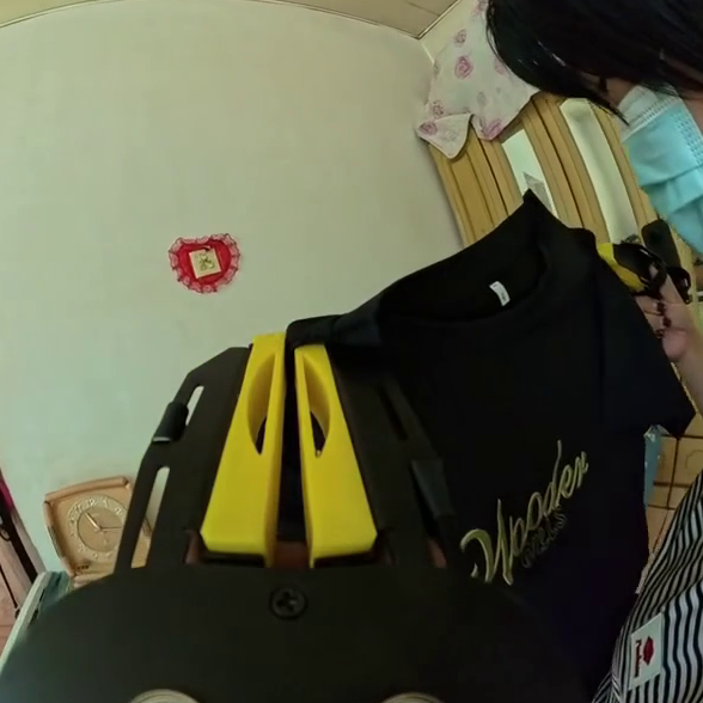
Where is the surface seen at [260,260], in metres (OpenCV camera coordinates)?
(-0.360, -0.370, 1.289)

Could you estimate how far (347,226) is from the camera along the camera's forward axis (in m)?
1.513

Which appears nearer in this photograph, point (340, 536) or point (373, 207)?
point (340, 536)

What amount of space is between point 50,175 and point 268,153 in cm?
92.5

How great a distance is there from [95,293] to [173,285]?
30.2cm

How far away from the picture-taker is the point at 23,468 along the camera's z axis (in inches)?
32.25

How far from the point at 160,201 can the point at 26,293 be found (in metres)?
0.628

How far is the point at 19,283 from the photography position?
81.9cm

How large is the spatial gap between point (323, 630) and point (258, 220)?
55.77 inches

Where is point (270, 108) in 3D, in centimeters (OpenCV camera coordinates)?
(-32.8, -112.7, 129.2)

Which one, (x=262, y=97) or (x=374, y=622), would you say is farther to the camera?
(x=262, y=97)

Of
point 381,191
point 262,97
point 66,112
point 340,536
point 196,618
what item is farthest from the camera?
point 381,191

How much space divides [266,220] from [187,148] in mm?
456

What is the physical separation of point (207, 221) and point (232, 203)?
132mm

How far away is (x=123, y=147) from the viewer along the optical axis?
987 mm

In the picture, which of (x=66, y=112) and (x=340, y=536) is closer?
(x=340, y=536)

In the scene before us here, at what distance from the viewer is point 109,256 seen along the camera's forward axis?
99.1cm

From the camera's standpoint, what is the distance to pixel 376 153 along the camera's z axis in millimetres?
1596

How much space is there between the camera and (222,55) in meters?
1.161

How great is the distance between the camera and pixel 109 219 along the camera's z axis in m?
0.982

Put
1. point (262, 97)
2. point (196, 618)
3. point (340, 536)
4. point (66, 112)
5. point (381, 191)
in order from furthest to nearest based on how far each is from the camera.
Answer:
point (381, 191) → point (262, 97) → point (66, 112) → point (340, 536) → point (196, 618)

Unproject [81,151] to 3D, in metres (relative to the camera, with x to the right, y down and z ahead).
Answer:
(-1.023, -0.809, 0.902)

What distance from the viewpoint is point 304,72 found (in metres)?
1.372
